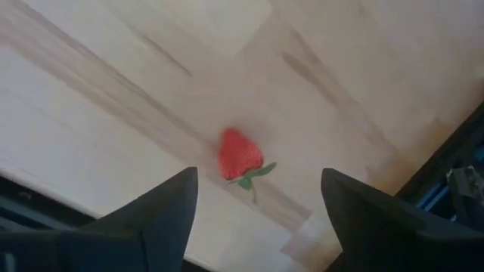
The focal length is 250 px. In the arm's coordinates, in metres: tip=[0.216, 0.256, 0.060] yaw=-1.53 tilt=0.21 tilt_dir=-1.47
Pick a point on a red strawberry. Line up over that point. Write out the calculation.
Red strawberry: pixel (240, 157)
Where the gripper would land: (236, 129)
Offset right in the image ≈ 0.000 m
Offset up in the image ≈ -0.015 m
Image right, in the arm's axes = (cos(yaw), sin(yaw)) = (cos(-1.53), sin(-1.53)) = (0.041, -0.999)
Image up, in the arm's axes = (-sin(yaw), cos(yaw)) = (0.999, 0.041)
Move = offset right × image right + offset up × image up = 0.000 × (0.041, -0.999) + (-0.015) × (0.999, 0.041) = (-0.015, -0.001) m
New position = tip + move = (0.216, 0.256) + (-0.015, -0.001) = (0.201, 0.255) m
Length of the move = √((-0.015)² + (-0.001)²) = 0.015 m
Already lined up (within 0.02 m)? 0.015 < 0.02, so yes
